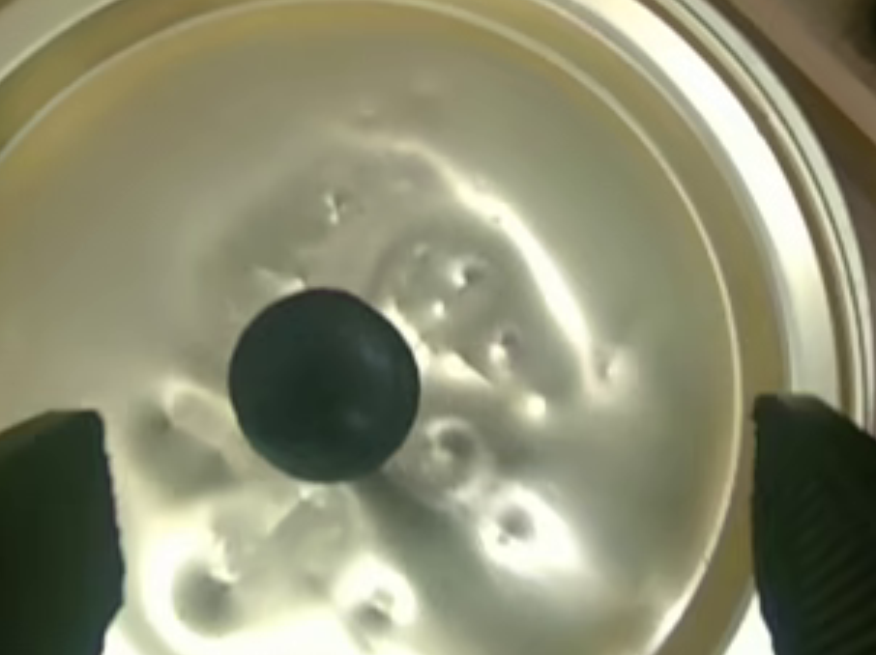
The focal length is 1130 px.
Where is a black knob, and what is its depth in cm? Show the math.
Position in the image: (323, 369)
Edge pixels: (255, 318), (391, 453)
Apparent size = √((391 - 255)² + (453 - 318)²) = 192 px
True size ≈ 2.6 cm
Depth = focal length · true size / apparent size = 1130 · 2.6 / 192 = 15.3 cm
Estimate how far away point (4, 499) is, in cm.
9.8
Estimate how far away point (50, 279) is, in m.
0.176
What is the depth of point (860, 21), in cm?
26.3
